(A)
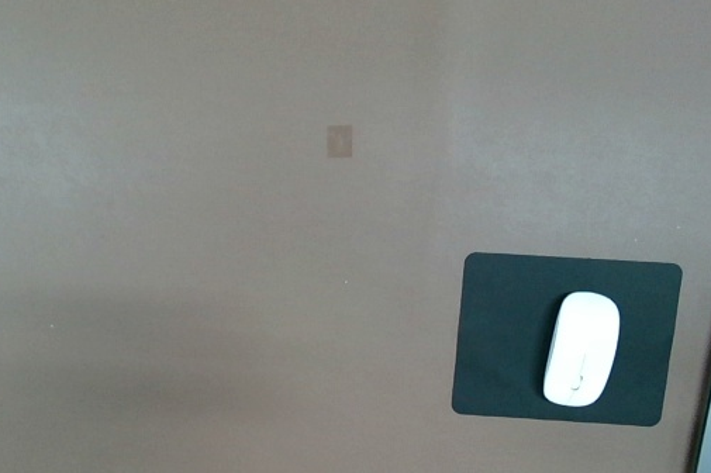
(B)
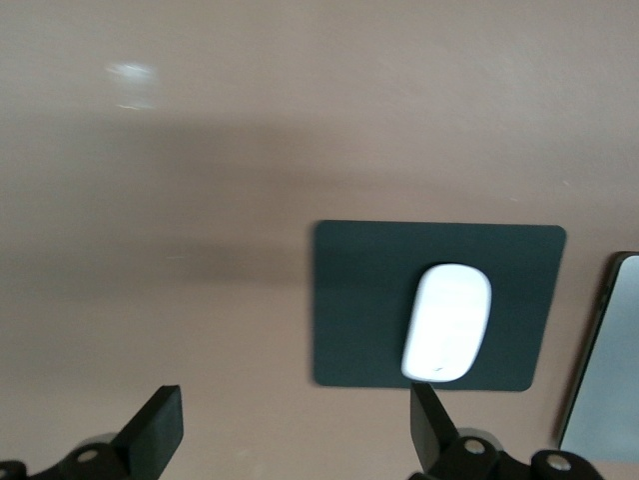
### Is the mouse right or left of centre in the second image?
right

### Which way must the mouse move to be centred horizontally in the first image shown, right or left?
left

